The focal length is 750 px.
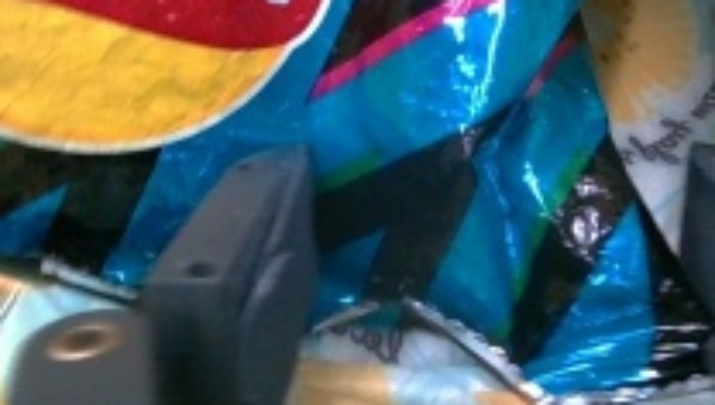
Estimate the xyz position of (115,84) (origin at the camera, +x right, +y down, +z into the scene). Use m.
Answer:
(-0.035, -0.017, 0.111)

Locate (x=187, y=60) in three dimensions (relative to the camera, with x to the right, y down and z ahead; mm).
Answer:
(-24, -21, 110)

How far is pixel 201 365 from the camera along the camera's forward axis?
73mm

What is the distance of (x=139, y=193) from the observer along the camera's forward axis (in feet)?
0.32

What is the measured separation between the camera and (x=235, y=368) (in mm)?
73

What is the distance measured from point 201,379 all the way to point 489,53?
0.06 metres

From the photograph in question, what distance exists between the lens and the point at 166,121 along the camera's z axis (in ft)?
0.36

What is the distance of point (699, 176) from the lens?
3.50 inches

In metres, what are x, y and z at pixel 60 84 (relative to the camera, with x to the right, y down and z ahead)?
(-0.043, -0.017, 0.111)

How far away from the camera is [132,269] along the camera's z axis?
103mm

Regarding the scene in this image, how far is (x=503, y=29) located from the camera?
0.11 m

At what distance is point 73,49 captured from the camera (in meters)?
0.11

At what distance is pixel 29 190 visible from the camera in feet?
0.32
